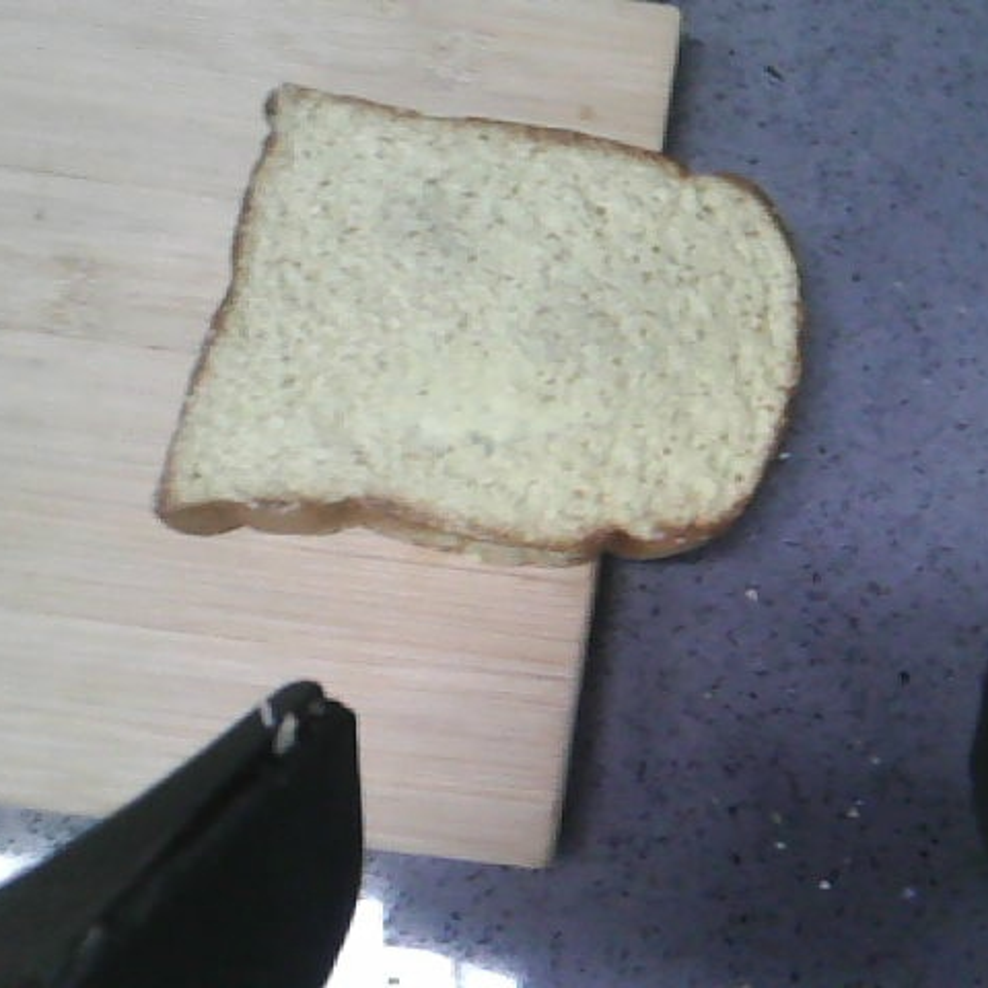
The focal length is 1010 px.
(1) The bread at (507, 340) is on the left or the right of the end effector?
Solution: Left, as far as I can tell.
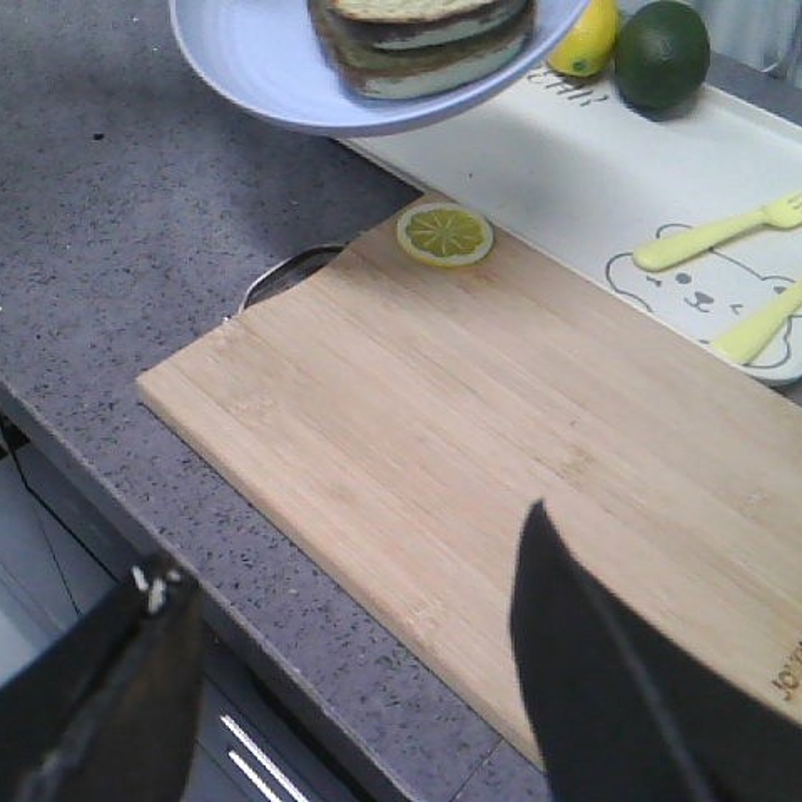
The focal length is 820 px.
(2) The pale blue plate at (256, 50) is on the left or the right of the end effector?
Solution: Left, as far as I can tell.
